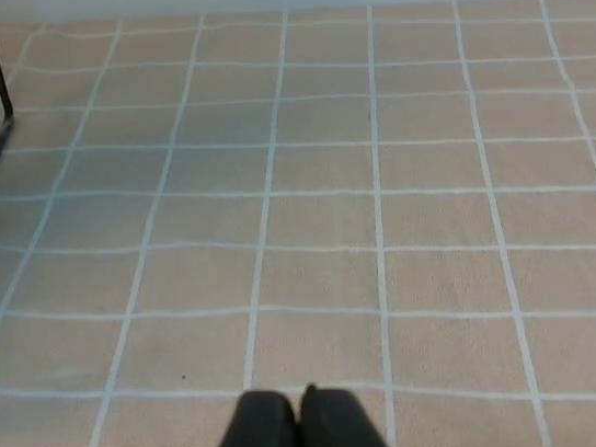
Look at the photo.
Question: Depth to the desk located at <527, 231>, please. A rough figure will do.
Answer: 408 mm

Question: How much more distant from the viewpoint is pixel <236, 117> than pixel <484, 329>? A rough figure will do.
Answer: 140 mm

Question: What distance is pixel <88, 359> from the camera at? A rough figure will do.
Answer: 360 mm

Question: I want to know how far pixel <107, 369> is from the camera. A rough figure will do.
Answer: 355 mm

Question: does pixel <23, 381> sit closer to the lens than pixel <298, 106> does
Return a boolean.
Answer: true

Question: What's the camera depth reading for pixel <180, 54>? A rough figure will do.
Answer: 569 mm

